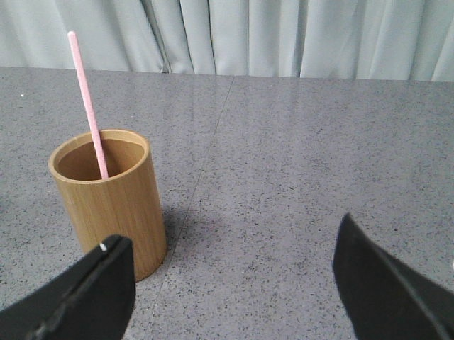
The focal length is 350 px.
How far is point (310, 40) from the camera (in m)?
0.69
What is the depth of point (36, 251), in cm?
37.8
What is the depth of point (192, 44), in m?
0.73
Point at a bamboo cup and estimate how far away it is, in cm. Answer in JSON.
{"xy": [118, 205], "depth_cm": 28.4}
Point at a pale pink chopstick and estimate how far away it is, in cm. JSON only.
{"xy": [72, 35], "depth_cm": 30.4}
